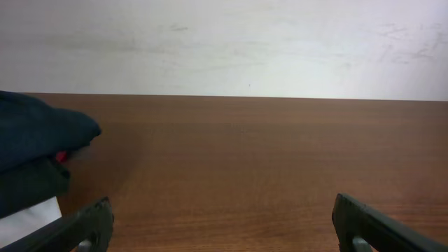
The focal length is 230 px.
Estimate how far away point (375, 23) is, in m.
0.58
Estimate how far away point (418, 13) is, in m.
0.58
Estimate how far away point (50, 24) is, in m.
0.52
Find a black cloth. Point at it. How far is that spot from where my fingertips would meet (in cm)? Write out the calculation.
Where the fingertips would meet: pixel (222, 206), depth ≈ 9.5 cm
Black cloth: pixel (33, 182), depth ≈ 22.5 cm
Ahead = object depth - fingertip depth = 22.5 - 9.5 = 13.0 cm
Right of the fingertips ≈ -19.1 cm
Down from the fingertips ≈ 2.2 cm
Distance = √(ahead² + right² + down²) = √(13.0² + (-19.1)² + 2.2²) = 23.2 cm
